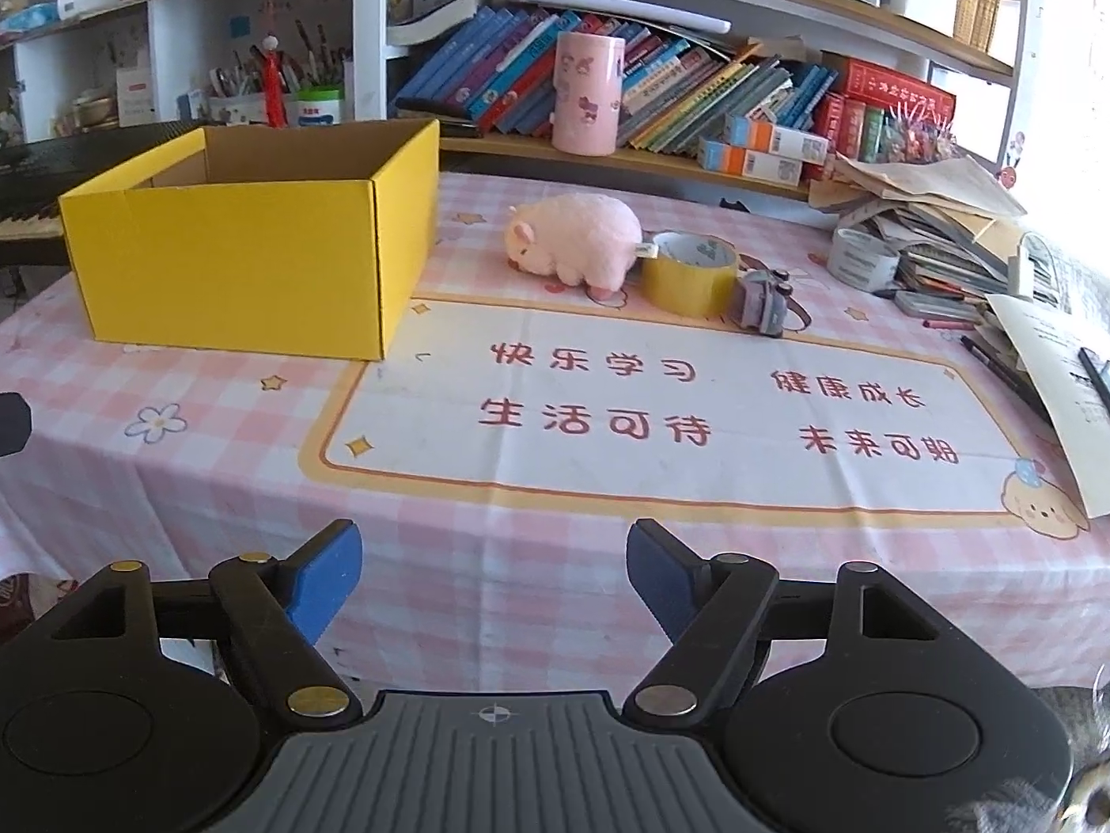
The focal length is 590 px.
Which direction, right or left in the image, do you nudge the white tape roll at column 861, row 259 to move it nearer the pink plush pig?
Answer: Left.
If the pink plush pig were in the middle of the frame, which direction, left or right, would the camera turn to put the white tape roll at column 861, row 259 there instead?
Answer: Right.
